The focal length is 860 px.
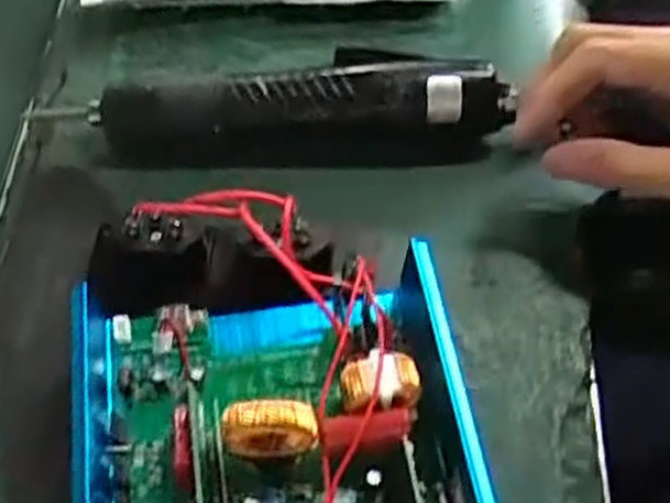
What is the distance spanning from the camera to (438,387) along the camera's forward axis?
1.148ft

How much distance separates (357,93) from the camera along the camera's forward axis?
1.353 ft

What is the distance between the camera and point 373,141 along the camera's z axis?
1.398 ft

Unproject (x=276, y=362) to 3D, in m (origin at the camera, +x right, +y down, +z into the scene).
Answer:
(-0.025, 0.046, 0.361)

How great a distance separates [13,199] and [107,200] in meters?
0.048

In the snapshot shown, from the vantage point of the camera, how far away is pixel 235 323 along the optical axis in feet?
1.244

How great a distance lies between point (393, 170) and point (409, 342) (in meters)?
0.109

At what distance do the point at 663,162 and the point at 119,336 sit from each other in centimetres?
23.6

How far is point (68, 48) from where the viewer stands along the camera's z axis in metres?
0.451

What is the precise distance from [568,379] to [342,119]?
6.11 inches

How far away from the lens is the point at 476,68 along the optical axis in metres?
0.423

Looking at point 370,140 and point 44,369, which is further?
point 370,140

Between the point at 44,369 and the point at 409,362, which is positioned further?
the point at 44,369

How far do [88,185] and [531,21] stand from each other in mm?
264

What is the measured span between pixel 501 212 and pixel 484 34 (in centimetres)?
12.9

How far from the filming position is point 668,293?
130.4 cm

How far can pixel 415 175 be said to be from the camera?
435mm

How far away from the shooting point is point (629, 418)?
112.4 cm

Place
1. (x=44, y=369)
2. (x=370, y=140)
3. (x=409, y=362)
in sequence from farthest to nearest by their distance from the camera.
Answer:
(x=370, y=140) > (x=44, y=369) > (x=409, y=362)

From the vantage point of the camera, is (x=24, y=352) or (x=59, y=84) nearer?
(x=24, y=352)

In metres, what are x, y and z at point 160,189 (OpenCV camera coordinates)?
(-0.088, -0.031, 0.428)

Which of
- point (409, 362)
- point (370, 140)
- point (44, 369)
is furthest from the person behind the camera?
point (370, 140)

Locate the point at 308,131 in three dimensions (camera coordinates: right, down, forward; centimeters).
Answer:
(-1.3, -5.9, 42.0)
